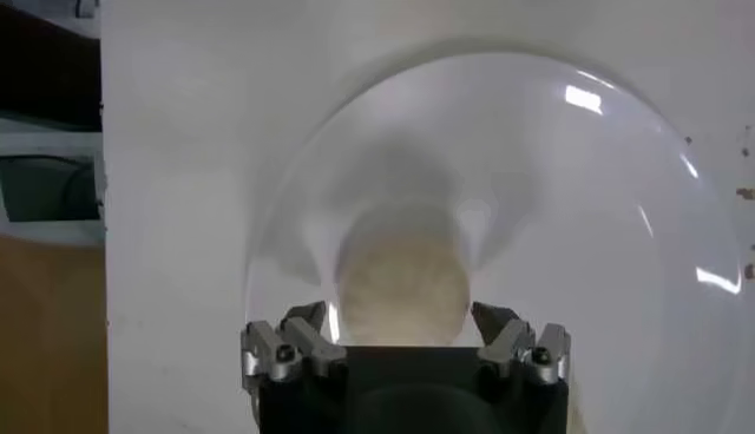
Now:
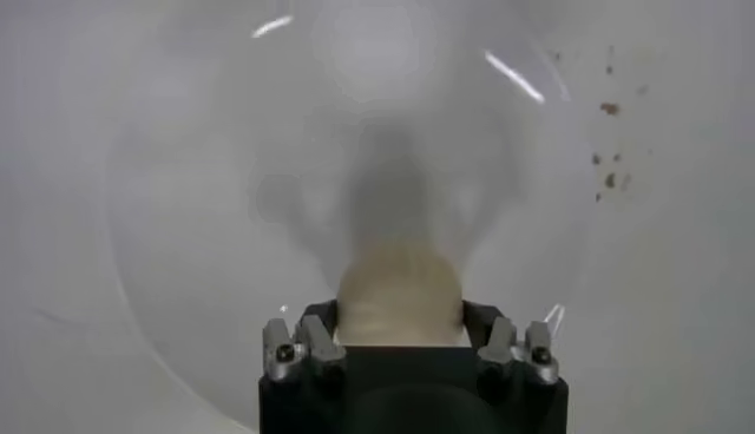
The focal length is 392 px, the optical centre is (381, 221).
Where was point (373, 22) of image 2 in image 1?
[503, 120]
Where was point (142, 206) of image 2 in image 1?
[276, 317]
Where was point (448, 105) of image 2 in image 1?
[577, 199]
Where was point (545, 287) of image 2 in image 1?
[685, 391]
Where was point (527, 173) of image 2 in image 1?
[662, 270]
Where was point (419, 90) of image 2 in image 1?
[547, 185]
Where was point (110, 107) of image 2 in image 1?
[240, 212]
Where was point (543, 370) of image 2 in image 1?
on the gripper
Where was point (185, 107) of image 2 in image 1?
[318, 215]
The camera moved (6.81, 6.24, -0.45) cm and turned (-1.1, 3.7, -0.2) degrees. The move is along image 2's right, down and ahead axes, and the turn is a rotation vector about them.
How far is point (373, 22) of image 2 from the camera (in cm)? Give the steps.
Same point in image 1: (503, 120)
Lens distortion: small
With the camera's turn undone = (503, 120) rotated by (1.1, -3.7, 0.2) degrees = (477, 114)
Shift in x = 477 − 373 = 104 px
Pixels from centre = 477 − 381 = 96 px
Depth = (focal length × move right − pixels from centre × move ahead) / shift = (392 × 6.81 − 96 × (-0.45)) / 104 = (2669.52 − (-43.2)) / 104 = 2712.72 / 104 = 26.1 cm
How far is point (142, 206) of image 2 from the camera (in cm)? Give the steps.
Same point in image 1: (276, 317)
Lens distortion: small
With the camera's turn undone = (276, 317) rotated by (1.1, -3.7, 0.2) degrees = (249, 310)
Shift in x = 249 − 142 = 107 px
Pixels from centre = 249 − 381 = -132 px
Depth = (focal length × move right − pixels from centre × move ahead) / shift = (392 × 6.81 − (-132) × (-0.45)) / 107 = (2669.52 − 59.4) / 107 = 2610.12 / 107 = 24.4 cm
